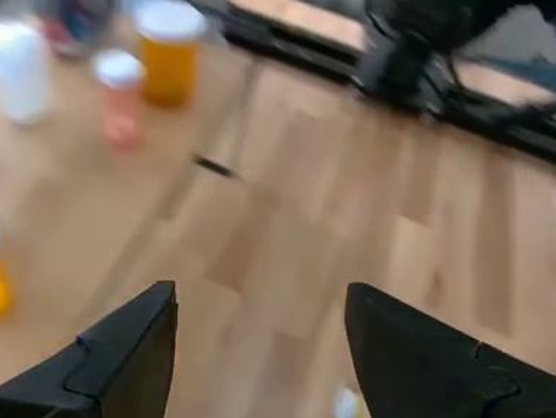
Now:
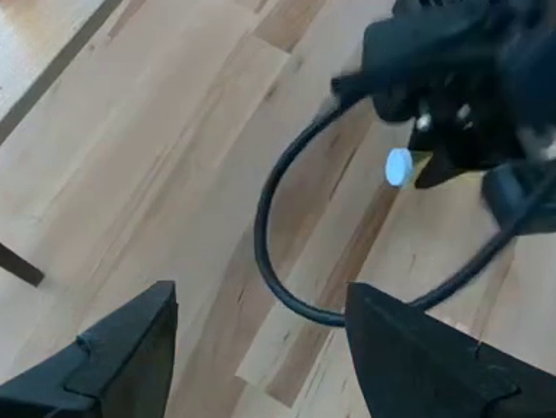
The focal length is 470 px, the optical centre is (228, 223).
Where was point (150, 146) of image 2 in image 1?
hidden
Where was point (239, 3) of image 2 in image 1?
[188, 248]
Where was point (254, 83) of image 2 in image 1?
[210, 323]
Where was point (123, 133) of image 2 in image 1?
hidden
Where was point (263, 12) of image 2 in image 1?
[210, 254]
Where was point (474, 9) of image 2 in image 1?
moved
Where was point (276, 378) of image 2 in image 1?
out of view
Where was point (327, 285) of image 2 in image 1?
out of view
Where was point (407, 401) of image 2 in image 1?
on the gripper
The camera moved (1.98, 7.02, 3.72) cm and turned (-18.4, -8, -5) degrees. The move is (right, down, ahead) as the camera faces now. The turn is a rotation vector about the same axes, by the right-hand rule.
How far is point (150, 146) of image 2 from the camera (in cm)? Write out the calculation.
Same point in image 1: hidden, so can't triangulate
Depth by eye ≈ 36.6 cm
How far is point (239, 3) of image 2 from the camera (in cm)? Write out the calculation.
Same point in image 1: (188, 248)
Lens distortion: small
Without the rotation = (188, 248) rotated by (18.4, 8, 5) degrees = (259, 93)
Disparity in y = 93 - 3 = 90 px
Pixels from centre = 93 - 223 = -130 px
Depth = (focal length * move down - pixels from centre * move ahead) / disparity = (470 * 7.02 - (-130) * 3.72) / 90 = (3299.4 - (-483.6)) / 90 = 3783 / 90 = 42.0 cm
